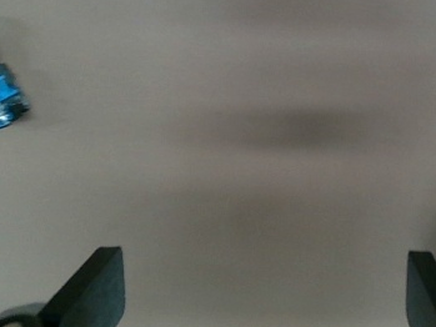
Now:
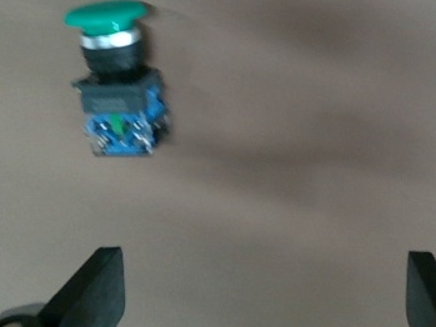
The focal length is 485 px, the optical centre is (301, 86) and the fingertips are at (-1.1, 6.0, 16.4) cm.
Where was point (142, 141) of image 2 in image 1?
out of view
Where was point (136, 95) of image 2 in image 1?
out of view
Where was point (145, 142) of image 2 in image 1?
[2, 118]
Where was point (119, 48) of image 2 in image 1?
out of view
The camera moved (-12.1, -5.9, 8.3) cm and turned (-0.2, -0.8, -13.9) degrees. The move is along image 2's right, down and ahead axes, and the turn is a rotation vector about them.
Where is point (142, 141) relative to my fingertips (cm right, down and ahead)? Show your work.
Match in image 1: out of view, so can't triangulate
Depth by eye ≈ 25.4 cm
Right of the camera = (x - centre x) × depth / focal length = (142 - 301) × 25.4 / 485 = -8.3 cm
Down from the camera = (y - centre y) × depth / focal length = (141 - 86) × 25.4 / 485 = 2.9 cm
From the fingertips = (right, down, depth) - fingertips = (-8.3, 2.9, 25.4) - (-1.1, 6.0, 16.4) = (-7.2, -3.1, 9.0) cm
Is that point where the fingertips would close? no
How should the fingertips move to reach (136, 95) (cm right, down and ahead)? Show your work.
Match in image 1: out of view, so can't triangulate
Depth by eye ≈ 24.4 cm
Right of the camera = (x - centre x) × depth / focal length = (136 - 301) × 24.4 / 485 = -8.3 cm
Down from the camera = (y - centre y) × depth / focal length = (95 - 86) × 24.4 / 485 = 0.5 cm
From the fingertips = (right, down, depth) - fingertips = (-8.3, 0.5, 24.4) - (-1.1, 6.0, 16.4) = (-7.2, -5.5, 8.0) cm
Is that point where the fingertips would close? no
